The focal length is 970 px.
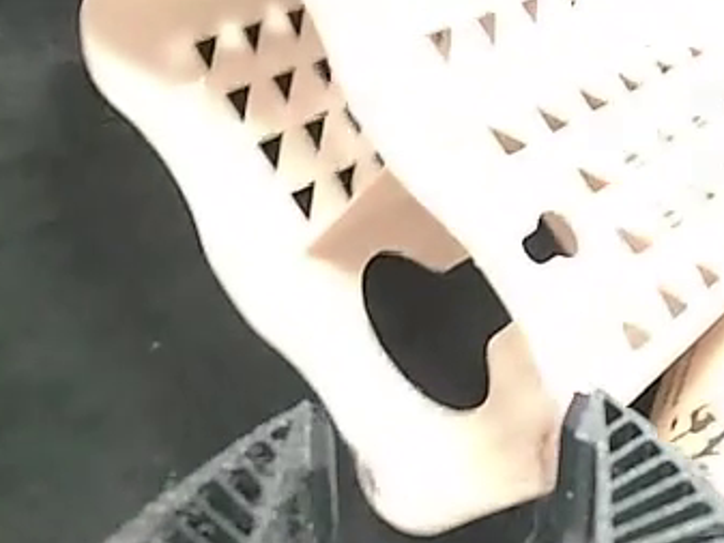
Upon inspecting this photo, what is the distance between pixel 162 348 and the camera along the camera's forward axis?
226 millimetres

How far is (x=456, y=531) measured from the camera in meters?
0.24

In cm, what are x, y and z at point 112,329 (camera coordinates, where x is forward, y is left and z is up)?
(22.2, 5.6, -1.3)

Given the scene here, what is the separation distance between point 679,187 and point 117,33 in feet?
0.46

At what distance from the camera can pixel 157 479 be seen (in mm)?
213

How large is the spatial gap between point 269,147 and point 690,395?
0.425 feet

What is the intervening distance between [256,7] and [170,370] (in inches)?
4.06

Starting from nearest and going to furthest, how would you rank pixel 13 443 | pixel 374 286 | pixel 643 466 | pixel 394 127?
pixel 643 466, pixel 394 127, pixel 13 443, pixel 374 286

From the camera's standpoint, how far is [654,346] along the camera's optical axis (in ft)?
0.63

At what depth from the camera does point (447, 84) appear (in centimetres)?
19.1

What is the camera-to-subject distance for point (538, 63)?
8.21 inches

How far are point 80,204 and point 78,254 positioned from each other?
0.01m

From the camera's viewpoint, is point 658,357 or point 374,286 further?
point 374,286

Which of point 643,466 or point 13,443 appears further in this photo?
point 13,443

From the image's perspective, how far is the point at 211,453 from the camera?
0.22 m

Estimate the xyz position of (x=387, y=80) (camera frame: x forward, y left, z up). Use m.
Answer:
(0.183, -0.005, 0.036)

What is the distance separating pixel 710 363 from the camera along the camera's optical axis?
257 mm

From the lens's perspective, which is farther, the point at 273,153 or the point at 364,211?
the point at 273,153

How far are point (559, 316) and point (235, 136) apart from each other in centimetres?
11.2

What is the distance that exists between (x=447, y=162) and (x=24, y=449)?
104 millimetres

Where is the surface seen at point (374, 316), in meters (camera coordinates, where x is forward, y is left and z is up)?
(0.258, -0.003, -0.012)

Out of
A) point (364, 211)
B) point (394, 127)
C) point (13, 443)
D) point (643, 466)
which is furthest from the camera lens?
point (364, 211)

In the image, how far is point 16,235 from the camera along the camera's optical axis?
22.1 centimetres
